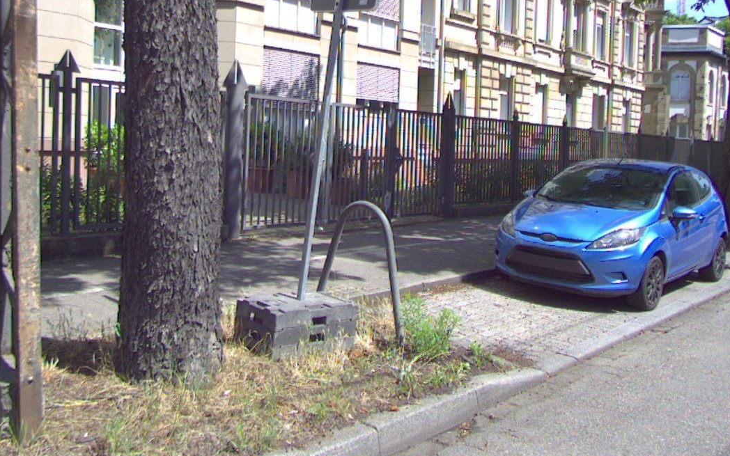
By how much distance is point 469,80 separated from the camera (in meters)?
24.9

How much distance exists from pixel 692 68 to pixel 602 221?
45.0 metres

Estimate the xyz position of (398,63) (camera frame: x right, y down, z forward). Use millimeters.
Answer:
(1040, -4976, 21602)

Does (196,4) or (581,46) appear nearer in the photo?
(196,4)

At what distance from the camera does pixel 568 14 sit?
3044 cm

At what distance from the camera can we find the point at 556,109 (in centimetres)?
3045

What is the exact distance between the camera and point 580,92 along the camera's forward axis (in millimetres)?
32216

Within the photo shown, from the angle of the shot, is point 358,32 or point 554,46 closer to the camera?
point 358,32

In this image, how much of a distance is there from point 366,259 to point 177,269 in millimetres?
2339

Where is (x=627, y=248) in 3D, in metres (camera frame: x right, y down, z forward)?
(2.55, 0.17, 7.24)

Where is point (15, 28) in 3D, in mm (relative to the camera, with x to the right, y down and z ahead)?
(-1505, -821, 2773)

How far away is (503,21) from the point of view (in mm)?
26568

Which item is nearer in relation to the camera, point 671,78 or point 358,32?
point 358,32

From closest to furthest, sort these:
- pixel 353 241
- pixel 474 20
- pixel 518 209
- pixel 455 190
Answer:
pixel 518 209 → pixel 353 241 → pixel 455 190 → pixel 474 20

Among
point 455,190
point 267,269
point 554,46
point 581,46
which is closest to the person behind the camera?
point 267,269

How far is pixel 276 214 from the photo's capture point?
1207cm

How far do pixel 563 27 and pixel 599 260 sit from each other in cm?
2541

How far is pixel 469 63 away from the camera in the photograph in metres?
24.8

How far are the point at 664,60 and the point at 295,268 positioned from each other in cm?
4559

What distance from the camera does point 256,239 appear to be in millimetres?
9416

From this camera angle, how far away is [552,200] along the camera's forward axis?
8.18m

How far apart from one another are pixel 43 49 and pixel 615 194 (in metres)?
6.85

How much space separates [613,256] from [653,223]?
0.72m
